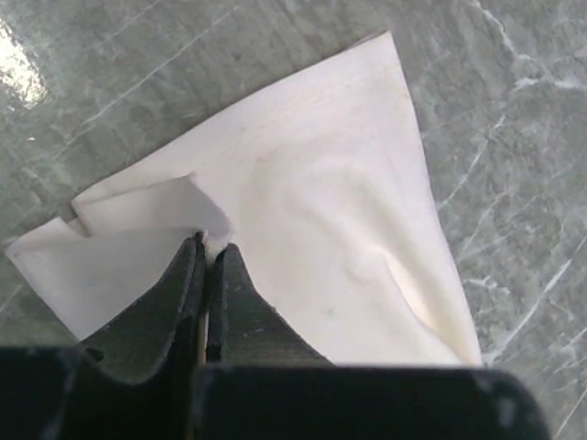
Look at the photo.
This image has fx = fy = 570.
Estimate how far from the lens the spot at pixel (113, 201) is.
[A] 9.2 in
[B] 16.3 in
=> A
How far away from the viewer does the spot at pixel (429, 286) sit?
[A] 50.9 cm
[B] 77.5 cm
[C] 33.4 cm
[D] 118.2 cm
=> C
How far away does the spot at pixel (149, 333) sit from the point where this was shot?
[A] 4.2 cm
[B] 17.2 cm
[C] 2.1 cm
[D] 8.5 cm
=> D
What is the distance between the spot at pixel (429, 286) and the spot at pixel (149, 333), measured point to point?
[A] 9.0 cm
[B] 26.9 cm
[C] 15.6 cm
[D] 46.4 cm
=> B
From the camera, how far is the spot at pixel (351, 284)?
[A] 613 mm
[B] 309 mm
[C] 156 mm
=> B
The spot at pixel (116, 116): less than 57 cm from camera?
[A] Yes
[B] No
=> A
